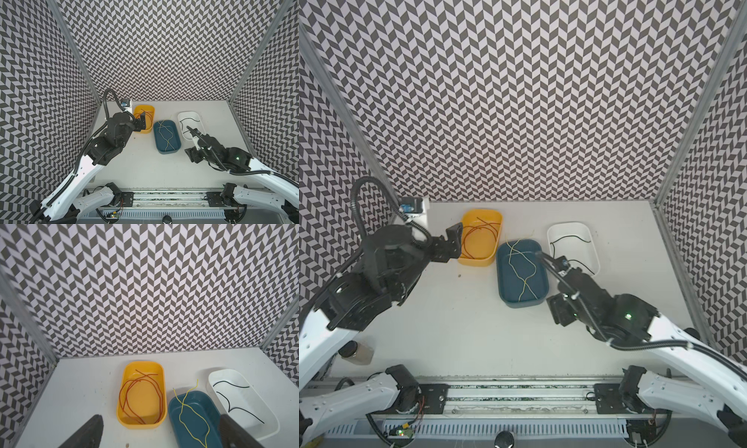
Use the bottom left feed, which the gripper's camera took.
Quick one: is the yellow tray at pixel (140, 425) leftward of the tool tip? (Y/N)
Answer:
Y
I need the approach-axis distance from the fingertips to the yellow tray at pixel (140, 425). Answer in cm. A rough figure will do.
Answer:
20 centimetres
